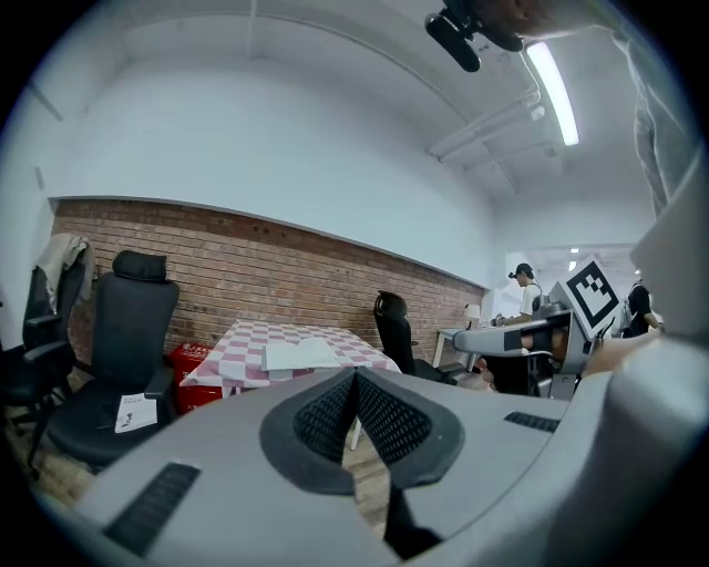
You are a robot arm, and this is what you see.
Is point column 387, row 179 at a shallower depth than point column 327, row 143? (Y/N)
N
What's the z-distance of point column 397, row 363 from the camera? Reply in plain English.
Point column 397, row 363 sits about 1.101m away.
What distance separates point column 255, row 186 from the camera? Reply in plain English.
Around 0.880m.
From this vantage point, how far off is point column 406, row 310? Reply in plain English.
1.035m or so.
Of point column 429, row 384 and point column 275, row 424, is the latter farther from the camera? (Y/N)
N
